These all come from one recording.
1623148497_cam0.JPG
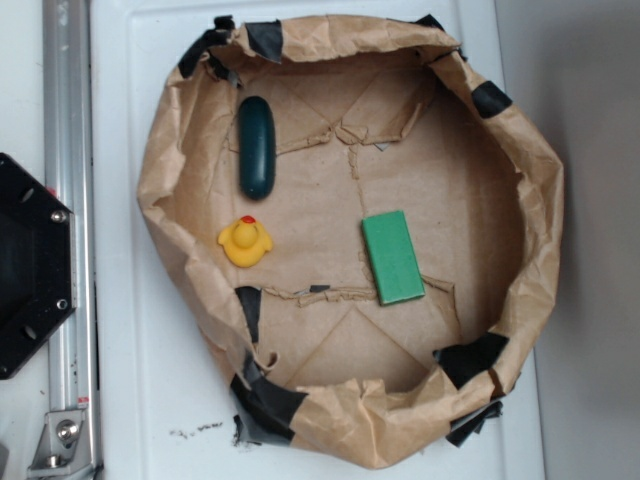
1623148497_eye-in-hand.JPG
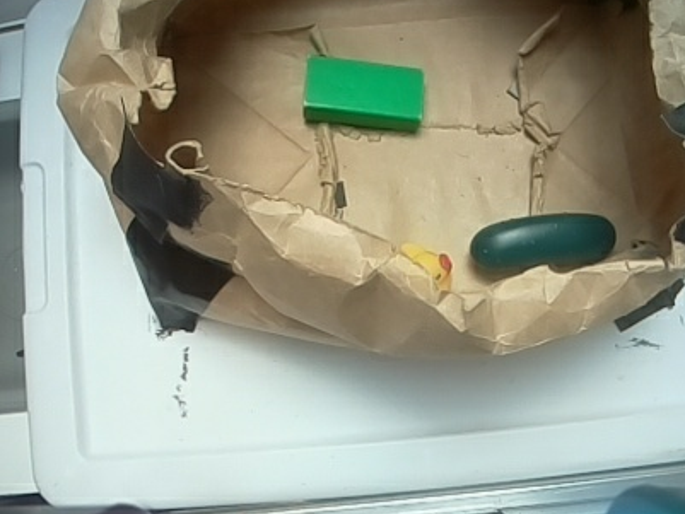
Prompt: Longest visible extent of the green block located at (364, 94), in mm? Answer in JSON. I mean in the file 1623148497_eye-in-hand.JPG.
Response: {"value_mm": 64}

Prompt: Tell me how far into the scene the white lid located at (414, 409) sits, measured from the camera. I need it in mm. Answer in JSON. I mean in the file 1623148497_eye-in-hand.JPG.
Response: {"value_mm": 303}

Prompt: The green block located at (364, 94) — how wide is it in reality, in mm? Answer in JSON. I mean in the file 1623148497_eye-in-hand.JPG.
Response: {"value_mm": 37}

